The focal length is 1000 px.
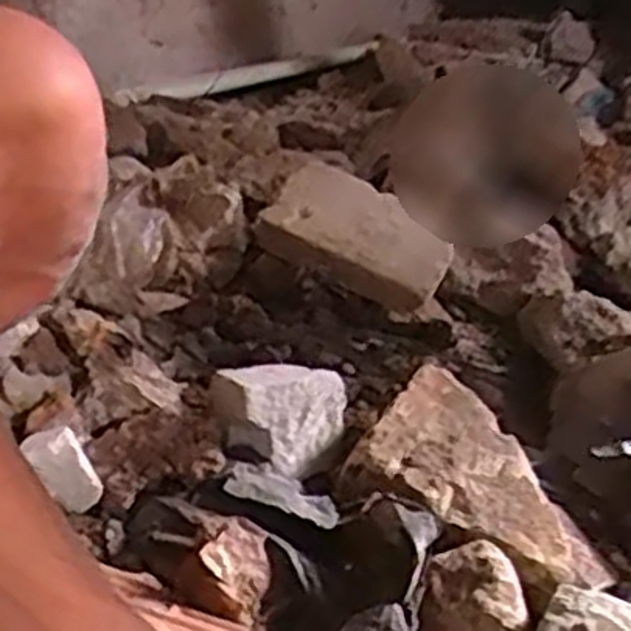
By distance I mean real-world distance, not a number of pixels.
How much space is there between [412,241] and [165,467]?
0.373 meters

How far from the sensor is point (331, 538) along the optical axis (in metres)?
0.629

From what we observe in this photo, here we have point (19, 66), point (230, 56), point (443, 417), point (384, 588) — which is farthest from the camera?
point (230, 56)

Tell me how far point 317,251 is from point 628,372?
296 mm

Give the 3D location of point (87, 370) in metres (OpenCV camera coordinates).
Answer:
(-0.152, 0.037, 0.675)

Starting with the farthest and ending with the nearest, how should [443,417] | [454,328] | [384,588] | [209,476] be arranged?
1. [454,328]
2. [443,417]
3. [209,476]
4. [384,588]

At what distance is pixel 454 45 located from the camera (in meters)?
1.909

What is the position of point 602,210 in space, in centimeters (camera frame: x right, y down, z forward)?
(31.9, -11.6, 112.1)

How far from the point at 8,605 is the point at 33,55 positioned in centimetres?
21.0

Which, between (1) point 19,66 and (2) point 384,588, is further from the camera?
(2) point 384,588

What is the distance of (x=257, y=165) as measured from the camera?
1.042m

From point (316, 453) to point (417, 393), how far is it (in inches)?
3.50

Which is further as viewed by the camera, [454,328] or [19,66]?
[454,328]

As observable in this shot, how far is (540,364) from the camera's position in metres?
0.927

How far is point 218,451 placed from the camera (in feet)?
2.122

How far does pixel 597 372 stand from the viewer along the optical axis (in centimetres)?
88.7

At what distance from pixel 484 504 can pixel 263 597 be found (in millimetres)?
172

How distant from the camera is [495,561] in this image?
61.1 cm

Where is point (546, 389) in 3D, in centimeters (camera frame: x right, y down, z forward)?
(21.3, 6.8, 91.8)

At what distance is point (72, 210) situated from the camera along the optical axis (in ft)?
1.359

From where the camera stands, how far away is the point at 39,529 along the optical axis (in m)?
0.296

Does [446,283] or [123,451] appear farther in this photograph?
[446,283]

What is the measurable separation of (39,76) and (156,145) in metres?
0.706
